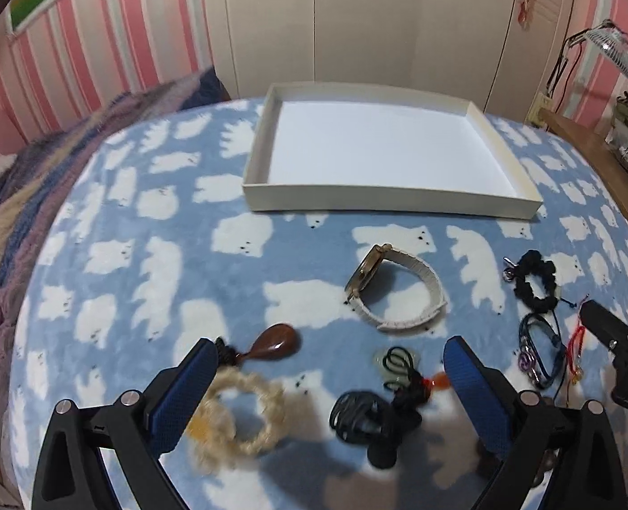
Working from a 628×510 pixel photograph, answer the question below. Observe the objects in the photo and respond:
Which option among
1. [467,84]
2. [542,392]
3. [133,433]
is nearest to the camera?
[133,433]

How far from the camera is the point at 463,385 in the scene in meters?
0.086

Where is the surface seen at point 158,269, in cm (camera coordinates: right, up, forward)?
(-14.3, -1.2, 22.5)

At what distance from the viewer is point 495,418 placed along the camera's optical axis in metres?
0.059

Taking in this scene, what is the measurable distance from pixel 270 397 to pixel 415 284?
5.73 inches

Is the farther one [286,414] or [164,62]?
[164,62]

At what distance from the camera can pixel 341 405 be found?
0.510 feet

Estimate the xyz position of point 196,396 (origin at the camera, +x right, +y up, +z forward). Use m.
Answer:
(-0.045, -0.053, 0.088)

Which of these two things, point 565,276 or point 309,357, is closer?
point 309,357

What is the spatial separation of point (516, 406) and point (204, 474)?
0.197 meters

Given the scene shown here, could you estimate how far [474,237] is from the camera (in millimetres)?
248

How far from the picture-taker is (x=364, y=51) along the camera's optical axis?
0.847 meters

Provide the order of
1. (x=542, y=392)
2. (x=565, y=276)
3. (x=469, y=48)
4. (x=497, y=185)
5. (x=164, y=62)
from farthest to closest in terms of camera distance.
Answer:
(x=164, y=62)
(x=469, y=48)
(x=497, y=185)
(x=565, y=276)
(x=542, y=392)

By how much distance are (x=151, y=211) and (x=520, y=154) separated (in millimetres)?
536

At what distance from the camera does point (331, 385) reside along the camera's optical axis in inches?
7.02

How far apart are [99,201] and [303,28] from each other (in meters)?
0.929

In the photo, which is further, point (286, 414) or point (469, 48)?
point (469, 48)

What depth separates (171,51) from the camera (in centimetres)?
114.6

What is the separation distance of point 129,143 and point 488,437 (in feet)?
1.664

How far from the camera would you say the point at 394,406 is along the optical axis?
0.513ft

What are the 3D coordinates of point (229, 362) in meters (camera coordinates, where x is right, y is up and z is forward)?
(-0.060, -0.075, 0.178)

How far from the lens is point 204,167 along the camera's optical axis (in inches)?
11.68

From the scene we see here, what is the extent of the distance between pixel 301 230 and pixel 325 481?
20.6 cm
